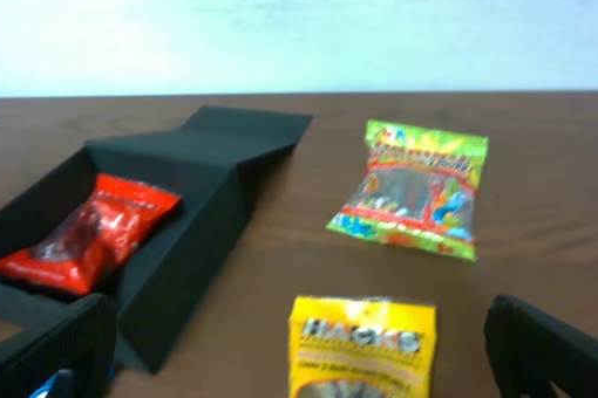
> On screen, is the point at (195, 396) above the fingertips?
No.
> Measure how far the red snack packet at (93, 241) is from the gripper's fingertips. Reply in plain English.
Measured at the fingertips, my distance to the red snack packet at (93, 241) is 0.330 meters.
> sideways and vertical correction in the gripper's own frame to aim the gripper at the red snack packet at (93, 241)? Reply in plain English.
The alignment correction needed for the red snack packet at (93, 241) in the end effector's frame is 0.198 meters left and 0.127 meters down.
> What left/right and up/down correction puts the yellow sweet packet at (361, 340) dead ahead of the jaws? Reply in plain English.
Lining the jaws up with the yellow sweet packet at (361, 340) requires a translation of 0.046 meters right and 0.152 meters down.
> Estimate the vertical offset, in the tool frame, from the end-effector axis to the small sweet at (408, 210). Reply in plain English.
The gripper's vertical error to the small sweet at (408, 210), expressed in its own frame, is 0.102 meters down.
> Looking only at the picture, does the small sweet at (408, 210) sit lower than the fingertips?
No.
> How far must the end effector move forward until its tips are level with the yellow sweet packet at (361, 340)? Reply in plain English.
The forward offset of the yellow sweet packet at (361, 340) from the gripper's fingertips along the gripper's axis is 0.139 meters.
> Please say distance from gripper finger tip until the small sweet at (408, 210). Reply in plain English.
Distance from the fingertips to the small sweet at (408, 210): 0.291 meters.
